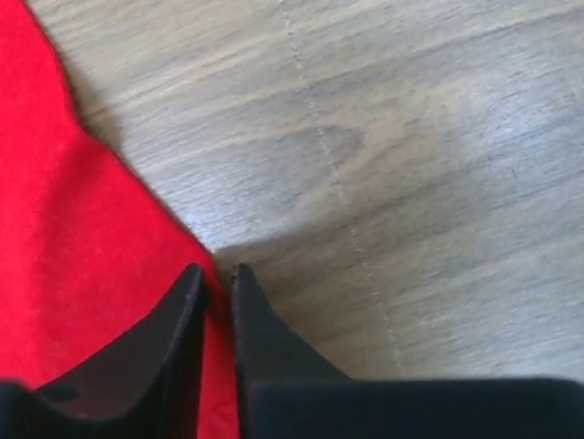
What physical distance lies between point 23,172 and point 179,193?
45 mm

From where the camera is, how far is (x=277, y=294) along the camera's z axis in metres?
0.15

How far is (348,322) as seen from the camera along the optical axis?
0.15 meters

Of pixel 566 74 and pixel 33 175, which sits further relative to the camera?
pixel 33 175

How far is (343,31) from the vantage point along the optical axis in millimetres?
142

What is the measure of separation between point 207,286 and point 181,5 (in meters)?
0.07

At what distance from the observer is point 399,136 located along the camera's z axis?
143 mm

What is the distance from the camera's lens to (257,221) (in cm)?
15.1

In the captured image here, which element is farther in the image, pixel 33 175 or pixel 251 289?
pixel 33 175

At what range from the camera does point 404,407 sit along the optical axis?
0.03 m

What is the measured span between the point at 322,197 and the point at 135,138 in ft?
0.17

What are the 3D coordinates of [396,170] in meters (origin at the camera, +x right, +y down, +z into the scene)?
(0.024, -0.011, 0.144)

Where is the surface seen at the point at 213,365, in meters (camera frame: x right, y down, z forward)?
(-0.020, 0.038, 0.157)

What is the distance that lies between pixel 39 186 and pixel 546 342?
132mm

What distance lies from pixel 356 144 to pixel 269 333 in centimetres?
6.0

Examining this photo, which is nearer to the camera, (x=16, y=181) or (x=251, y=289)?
(x=251, y=289)

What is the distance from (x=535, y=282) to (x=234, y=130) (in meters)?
0.08

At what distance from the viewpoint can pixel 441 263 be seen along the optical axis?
14.5cm

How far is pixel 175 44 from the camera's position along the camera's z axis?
0.15m

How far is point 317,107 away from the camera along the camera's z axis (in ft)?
0.48

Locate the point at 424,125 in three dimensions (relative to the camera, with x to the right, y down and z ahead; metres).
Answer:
(0.030, -0.022, 0.142)
